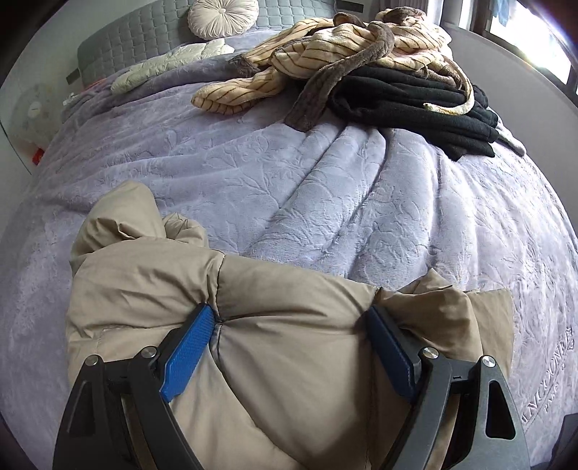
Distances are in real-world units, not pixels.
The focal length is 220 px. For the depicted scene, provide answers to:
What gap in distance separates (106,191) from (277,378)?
36.8cm

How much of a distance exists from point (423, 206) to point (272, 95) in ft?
1.06

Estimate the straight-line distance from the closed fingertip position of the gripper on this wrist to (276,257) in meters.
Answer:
0.07

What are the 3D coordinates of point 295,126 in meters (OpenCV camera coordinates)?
(0.010, -0.178, 0.297)

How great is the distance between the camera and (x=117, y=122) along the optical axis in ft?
1.42

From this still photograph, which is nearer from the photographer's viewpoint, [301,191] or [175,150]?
[301,191]

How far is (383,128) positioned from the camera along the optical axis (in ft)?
0.95

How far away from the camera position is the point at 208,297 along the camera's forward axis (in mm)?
115

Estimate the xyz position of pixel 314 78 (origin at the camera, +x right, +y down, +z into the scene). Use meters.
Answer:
(0.036, -0.235, 0.247)

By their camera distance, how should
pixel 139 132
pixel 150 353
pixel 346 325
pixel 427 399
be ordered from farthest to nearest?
pixel 139 132
pixel 346 325
pixel 150 353
pixel 427 399

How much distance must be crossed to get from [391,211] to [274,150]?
17.0 cm

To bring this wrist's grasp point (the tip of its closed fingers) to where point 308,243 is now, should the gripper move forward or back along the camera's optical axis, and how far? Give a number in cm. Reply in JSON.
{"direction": "forward", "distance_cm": 6.8}

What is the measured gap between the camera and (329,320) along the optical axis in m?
0.10

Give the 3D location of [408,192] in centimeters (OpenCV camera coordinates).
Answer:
(13.5, -6.1, 22.0)

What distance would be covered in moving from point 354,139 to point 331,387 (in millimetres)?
299

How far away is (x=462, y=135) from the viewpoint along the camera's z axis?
0.882ft

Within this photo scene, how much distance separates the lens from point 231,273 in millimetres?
120

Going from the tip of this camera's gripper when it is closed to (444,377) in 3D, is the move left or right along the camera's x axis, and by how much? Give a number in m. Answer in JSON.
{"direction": "right", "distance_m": 0.052}

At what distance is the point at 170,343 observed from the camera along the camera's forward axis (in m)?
0.07

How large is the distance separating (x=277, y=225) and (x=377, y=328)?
14.7 cm

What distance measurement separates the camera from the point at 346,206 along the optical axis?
216 mm

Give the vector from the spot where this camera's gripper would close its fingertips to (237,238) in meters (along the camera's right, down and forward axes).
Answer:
(-0.050, -0.043, 0.088)

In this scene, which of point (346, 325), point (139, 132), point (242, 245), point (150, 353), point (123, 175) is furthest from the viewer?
point (139, 132)

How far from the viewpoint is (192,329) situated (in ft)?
0.28

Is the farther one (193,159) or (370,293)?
(193,159)

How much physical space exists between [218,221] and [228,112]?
241mm

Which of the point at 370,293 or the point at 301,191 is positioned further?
the point at 301,191
